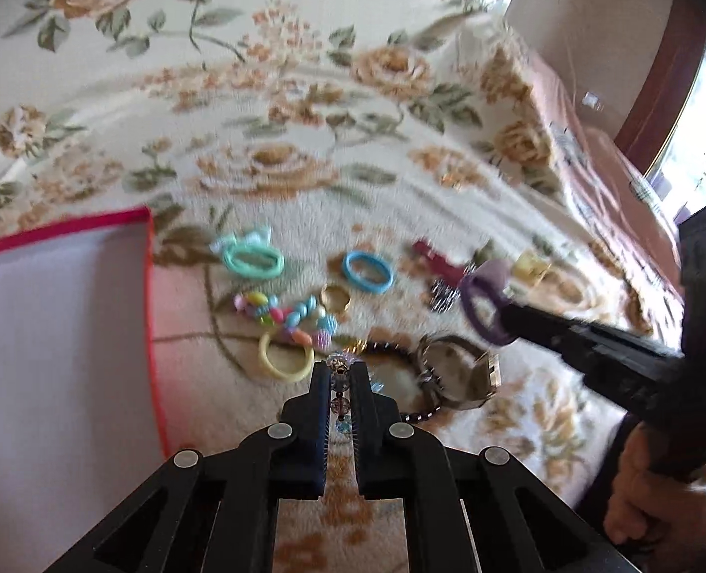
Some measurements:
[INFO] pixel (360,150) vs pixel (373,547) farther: Pixel (360,150)
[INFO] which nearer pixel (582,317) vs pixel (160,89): Pixel (582,317)
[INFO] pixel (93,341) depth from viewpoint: 14 centimetres
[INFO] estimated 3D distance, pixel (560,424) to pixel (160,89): 63 centimetres
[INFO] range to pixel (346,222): 27 centimetres
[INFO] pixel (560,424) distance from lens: 19 centimetres
